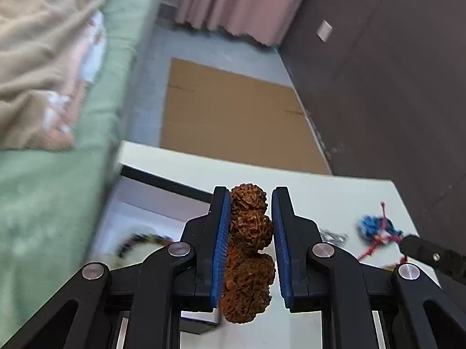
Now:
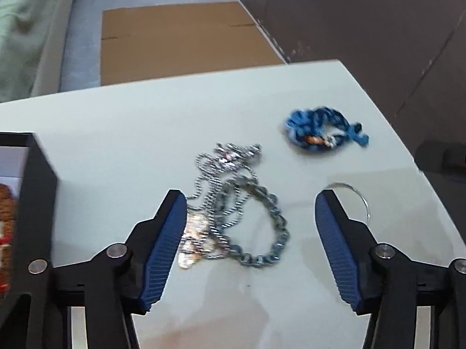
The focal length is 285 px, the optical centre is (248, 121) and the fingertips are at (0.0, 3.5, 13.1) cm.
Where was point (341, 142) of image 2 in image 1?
[389, 242]
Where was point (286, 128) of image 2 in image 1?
[359, 226]
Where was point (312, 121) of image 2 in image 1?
[376, 224]
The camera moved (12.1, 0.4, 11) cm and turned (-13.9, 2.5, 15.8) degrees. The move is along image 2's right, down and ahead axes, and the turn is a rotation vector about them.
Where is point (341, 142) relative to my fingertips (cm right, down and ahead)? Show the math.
In image 1: (389, 242)
Lens distortion: too large to triangulate
Depth by eye ≈ 26.5 cm
Right of the camera ≈ 8.9 cm
Down from the camera ≈ 2.0 cm
Offset = (right, down, depth) - fingertips = (8.9, 2.0, 26.5) - (0.0, 3.5, 13.1) = (8.9, -1.5, 13.4) cm
Would closing now pinch that exact spot? no
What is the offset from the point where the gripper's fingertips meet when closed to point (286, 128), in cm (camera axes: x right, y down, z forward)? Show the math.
In image 1: (359, 226)
Lens distortion: too large to triangulate
Depth by eye ≈ 26.3 cm
Right of the camera = (x - centre x) · depth / focal length = (286 - 248) · 26.3 / 285 = 3.5 cm
Down from the camera = (y - centre y) · depth / focal length = (128 - 121) · 26.3 / 285 = 0.6 cm
Offset = (right, down, depth) - fingertips = (3.5, 0.6, 26.3) - (0.0, 3.5, 13.1) = (3.5, -2.9, 13.2) cm
Would closing now pinch that exact spot? no
